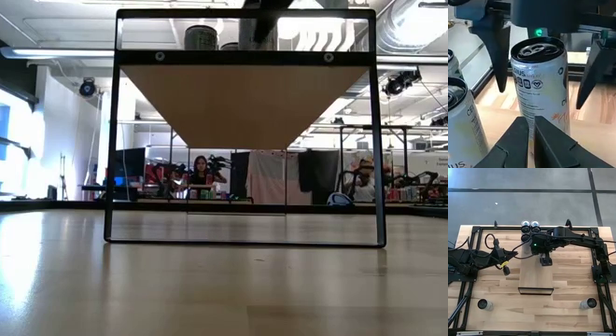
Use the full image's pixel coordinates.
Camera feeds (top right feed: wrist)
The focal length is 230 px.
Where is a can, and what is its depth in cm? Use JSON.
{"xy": [540, 87], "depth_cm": 22.4}
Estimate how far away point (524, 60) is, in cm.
21.6
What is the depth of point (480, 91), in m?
0.723
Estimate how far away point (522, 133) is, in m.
0.084
